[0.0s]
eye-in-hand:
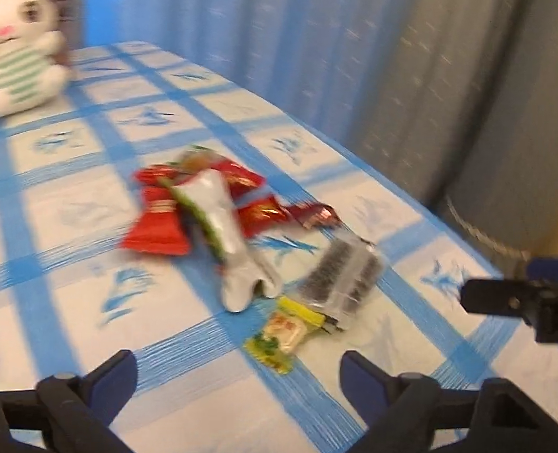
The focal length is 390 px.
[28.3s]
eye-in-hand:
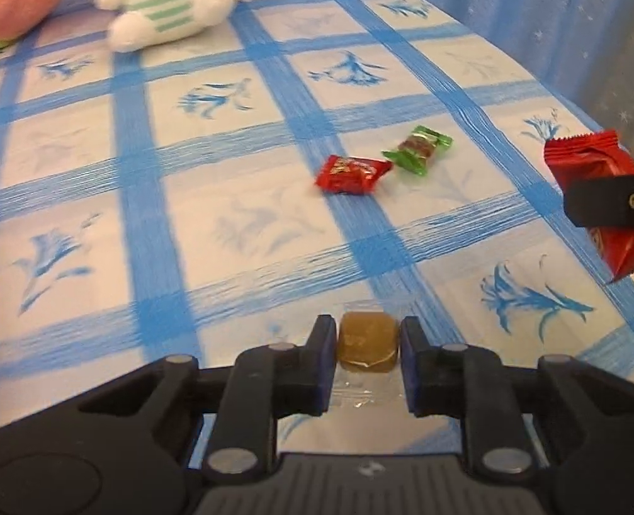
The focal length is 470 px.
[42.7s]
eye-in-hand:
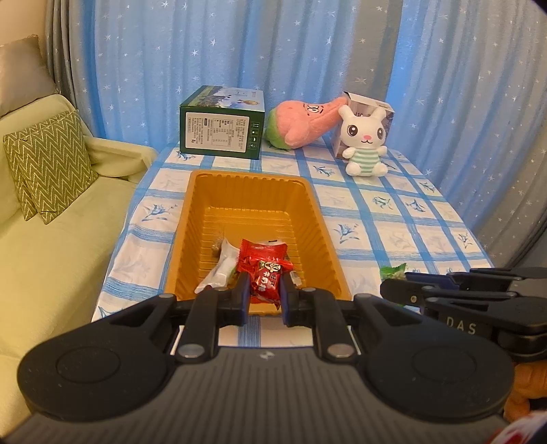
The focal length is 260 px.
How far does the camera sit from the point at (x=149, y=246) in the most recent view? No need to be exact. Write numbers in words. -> three hundred seventy-three millimetres
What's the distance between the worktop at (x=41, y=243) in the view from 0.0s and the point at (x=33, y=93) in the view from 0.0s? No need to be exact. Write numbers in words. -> two hundred forty-eight millimetres
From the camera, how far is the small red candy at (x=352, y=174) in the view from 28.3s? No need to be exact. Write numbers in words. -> two hundred sixty-four millimetres
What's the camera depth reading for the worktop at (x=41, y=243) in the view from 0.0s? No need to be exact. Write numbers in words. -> two hundred fifty-six millimetres
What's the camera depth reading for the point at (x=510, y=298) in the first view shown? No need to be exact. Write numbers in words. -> one hundred sixty-one millimetres
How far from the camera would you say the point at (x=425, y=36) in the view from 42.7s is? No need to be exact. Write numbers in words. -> five hundred ninety-two millimetres
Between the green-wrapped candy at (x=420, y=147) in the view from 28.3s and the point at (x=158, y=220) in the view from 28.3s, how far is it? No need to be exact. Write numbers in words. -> one hundred sixty-four millimetres
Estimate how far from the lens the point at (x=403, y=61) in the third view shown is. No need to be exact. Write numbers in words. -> six hundred ninety-five millimetres
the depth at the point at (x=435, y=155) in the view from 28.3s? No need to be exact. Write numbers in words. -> two hundred ninety-five millimetres
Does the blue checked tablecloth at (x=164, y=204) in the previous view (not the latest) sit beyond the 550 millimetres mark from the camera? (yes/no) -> no
